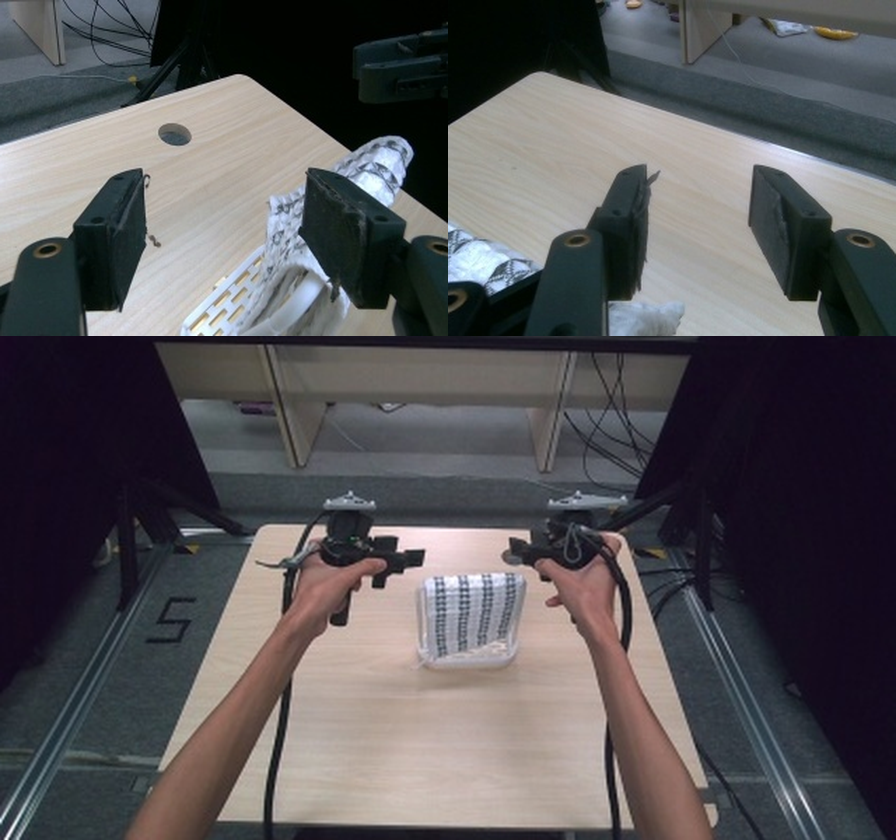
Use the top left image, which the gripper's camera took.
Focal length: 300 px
Out of the spot at (34, 202) and the cloth @ (360, 168), the one further from the camera is the spot at (34, 202).
Comparing the spot at (238, 76) with the spot at (420, 41), the nearer to the camera is the spot at (420, 41).
Seen from the camera, the spot at (206, 268) lies at a depth of 0.318 m.
The scene depth at the spot at (246, 101) is 0.557 m.
The real-world distance between the spot at (34, 202) and the cloth @ (360, 168) is approximately 0.310 m.
The estimated distance from the spot at (206, 268) to the spot at (420, 41) is 0.264 m.
